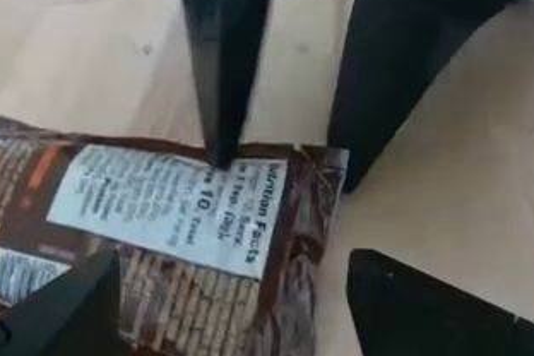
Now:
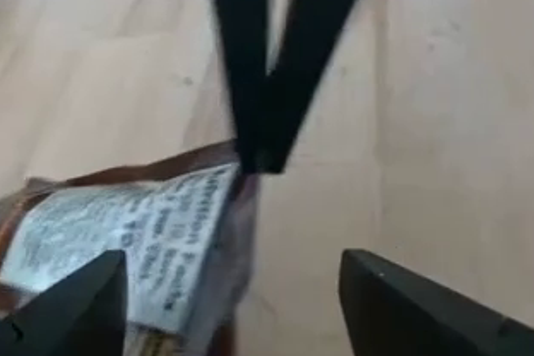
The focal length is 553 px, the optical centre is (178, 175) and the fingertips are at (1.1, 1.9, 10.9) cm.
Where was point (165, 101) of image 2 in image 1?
[121, 68]
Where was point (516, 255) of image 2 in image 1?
[459, 233]
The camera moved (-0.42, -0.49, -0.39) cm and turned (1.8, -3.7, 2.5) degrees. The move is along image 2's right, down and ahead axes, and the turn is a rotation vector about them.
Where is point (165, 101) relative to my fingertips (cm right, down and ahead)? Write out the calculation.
In image 1: (121, 68)
Lens distortion: small
With the camera's turn undone = (121, 68) rotated by (-1.8, 3.7, -2.5) degrees = (153, 88)
Disparity in y = 88 - 101 = -13 px
Pixels from centre = 88 - 175 = -87 px
Depth = (focal length · move down - pixels from centre · move ahead) / disparity = (553 · (-0.49) - (-87) · (-0.39)) / (-13) = (-270.97 - 33.93) / (-13) = -304.9 / (-13) = 23.5 cm
Right of the camera = (x - centre x) · depth / focal length = (165 - 178) · 23.5 / 553 = -0.6 cm
Down from the camera = (y - centre y) · depth / focal length = (101 - 175) · 23.5 / 553 = -3.1 cm
From the fingertips = (right, down, depth) - fingertips = (-0.6, -3.1, 23.5) - (1.1, 1.9, 10.9) = (-1.7, -5.0, 12.6) cm
Between the fingers? no
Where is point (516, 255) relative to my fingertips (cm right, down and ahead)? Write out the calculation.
In image 1: (459, 233)
Lens distortion: small
With the camera's turn undone = (459, 233) rotated by (-1.8, 3.7, -2.5) degrees = (509, 239)
Disparity in y = 239 - 255 = -16 px
Pixels from centre = 239 - 175 = 64 px
Depth = (focal length · move down - pixels from centre · move ahead) / disparity = (553 · (-0.49) - 64 · (-0.39)) / (-16) = (-270.97 - (-24.96)) / (-16) = -246.01 / (-16) = 15.4 cm
Right of the camera = (x - centre x) · depth / focal length = (516 - 178) · 15.4 / 553 = 9.4 cm
Down from the camera = (y - centre y) · depth / focal length = (255 - 175) · 15.4 / 553 = 2.2 cm
From the fingertips = (right, down, depth) - fingertips = (9.4, 2.2, 15.4) - (1.1, 1.9, 10.9) = (8.3, 0.3, 4.5) cm
Between the fingers? no
